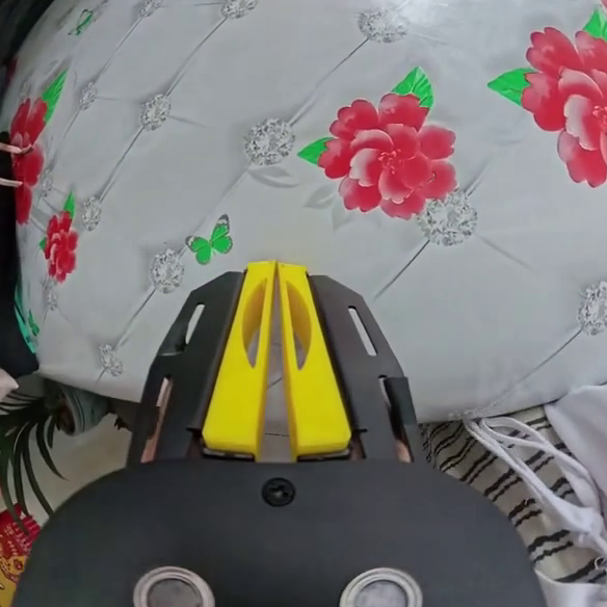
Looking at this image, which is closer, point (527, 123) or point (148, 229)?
point (527, 123)

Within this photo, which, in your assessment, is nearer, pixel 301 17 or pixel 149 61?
pixel 301 17

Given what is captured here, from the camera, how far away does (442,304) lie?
17.2cm

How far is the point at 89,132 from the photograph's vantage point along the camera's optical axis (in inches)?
9.07

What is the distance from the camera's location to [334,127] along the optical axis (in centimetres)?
17.2

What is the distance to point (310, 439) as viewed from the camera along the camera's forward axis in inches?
2.60

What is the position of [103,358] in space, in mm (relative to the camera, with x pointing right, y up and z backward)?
(-211, -64, -266)

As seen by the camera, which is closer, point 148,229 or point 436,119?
point 436,119

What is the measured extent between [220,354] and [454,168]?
0.561 feet

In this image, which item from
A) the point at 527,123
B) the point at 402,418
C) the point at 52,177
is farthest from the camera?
the point at 52,177

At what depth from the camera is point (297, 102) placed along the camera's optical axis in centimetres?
17.5

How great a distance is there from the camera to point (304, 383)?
0.079 m

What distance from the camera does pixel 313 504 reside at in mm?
49

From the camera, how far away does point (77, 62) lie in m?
0.221

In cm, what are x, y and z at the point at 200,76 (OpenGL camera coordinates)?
(-8.6, 18.9, -18.8)

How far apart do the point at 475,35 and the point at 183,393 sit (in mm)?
268

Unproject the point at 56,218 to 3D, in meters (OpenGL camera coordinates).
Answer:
(-0.299, 0.094, -0.265)

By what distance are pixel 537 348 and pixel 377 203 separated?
0.477 feet

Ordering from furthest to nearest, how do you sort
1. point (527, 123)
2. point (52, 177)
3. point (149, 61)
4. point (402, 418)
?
point (52, 177)
point (149, 61)
point (527, 123)
point (402, 418)

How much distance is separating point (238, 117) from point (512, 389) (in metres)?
0.277

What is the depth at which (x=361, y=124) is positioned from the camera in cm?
16.7

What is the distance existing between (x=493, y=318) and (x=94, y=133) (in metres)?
0.400

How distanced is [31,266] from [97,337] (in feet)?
0.603
